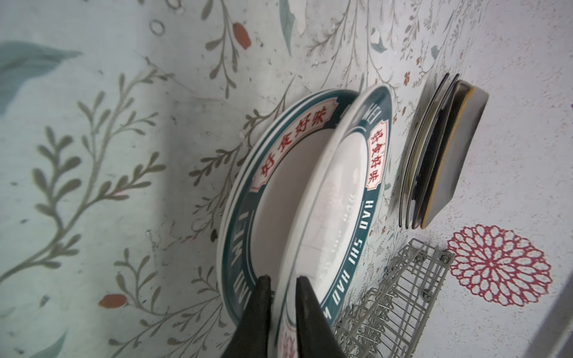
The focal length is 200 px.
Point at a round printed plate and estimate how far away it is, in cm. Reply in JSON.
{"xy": [263, 205], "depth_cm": 12.4}
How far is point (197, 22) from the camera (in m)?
0.09
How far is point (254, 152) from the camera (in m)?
0.10
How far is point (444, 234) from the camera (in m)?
0.53
